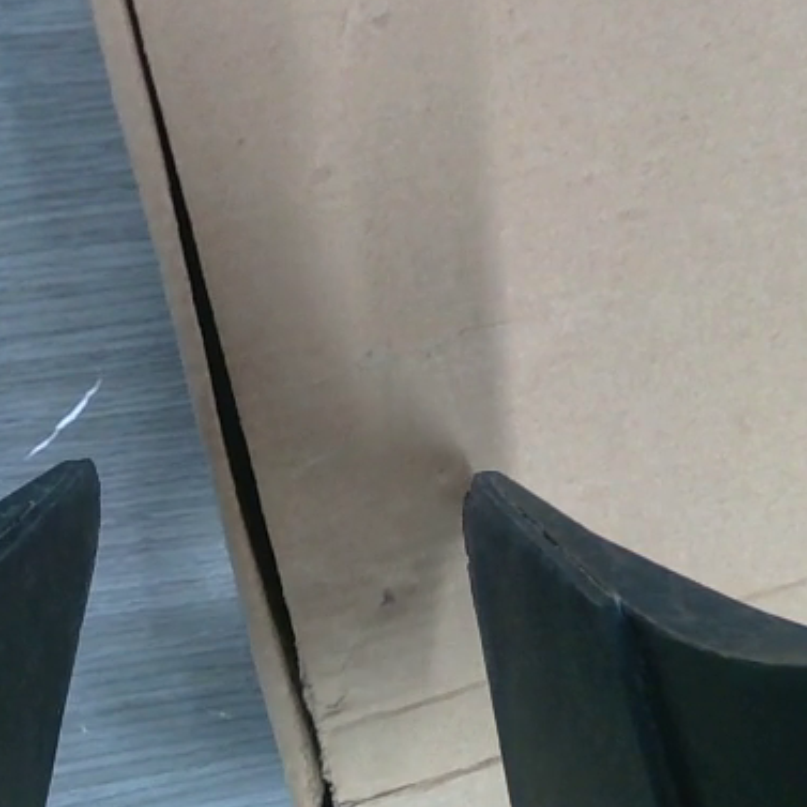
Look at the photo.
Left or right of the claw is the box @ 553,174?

right

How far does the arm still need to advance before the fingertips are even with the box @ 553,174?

approx. 4.2 centimetres

